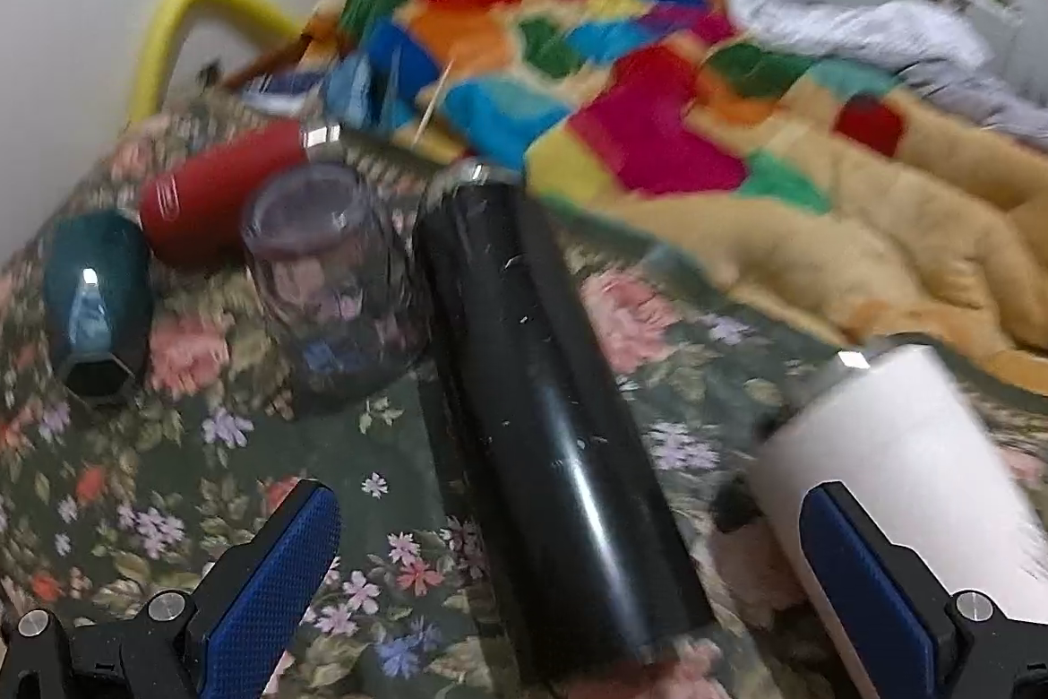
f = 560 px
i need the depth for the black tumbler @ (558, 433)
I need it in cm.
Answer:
Estimated at 16.3cm.
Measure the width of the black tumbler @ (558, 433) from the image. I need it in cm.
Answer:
Close to 5.6cm.
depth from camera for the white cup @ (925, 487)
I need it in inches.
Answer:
Depth: 5.2in.
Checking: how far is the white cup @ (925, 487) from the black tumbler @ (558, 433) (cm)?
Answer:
Approximately 11.3cm.
